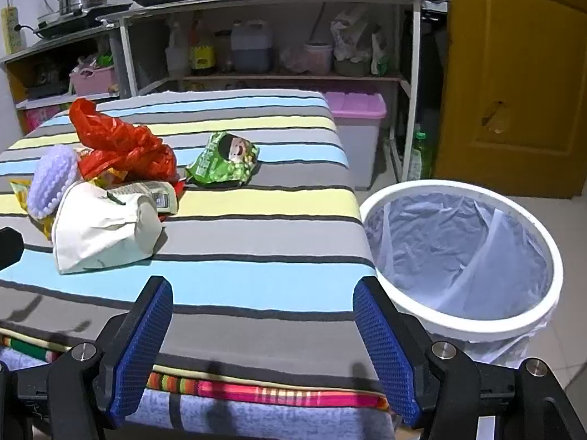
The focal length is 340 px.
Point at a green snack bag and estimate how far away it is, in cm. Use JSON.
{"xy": [227, 161], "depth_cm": 34.7}
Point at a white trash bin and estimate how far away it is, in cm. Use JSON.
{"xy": [461, 259], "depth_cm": 41.9}
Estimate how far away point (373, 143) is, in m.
1.14
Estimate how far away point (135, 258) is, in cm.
24.5
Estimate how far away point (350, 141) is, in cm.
115.1
